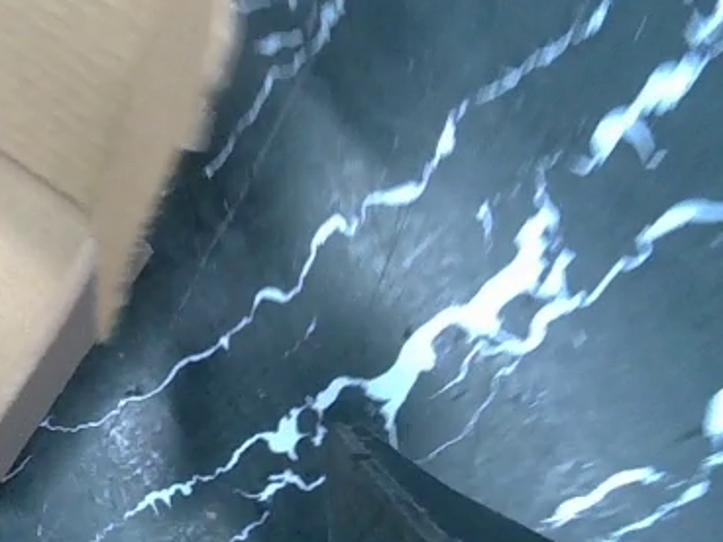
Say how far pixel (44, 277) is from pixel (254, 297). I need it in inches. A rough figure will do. Approximately 2 inches.
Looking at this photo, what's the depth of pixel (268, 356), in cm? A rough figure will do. It's about 22 centimetres away.
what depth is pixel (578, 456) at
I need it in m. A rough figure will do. 0.22 metres.
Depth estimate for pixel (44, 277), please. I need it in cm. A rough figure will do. The camera is 22 centimetres from pixel (44, 277).
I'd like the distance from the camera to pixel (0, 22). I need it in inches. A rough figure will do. 6 inches from the camera.
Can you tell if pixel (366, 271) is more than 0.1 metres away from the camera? yes
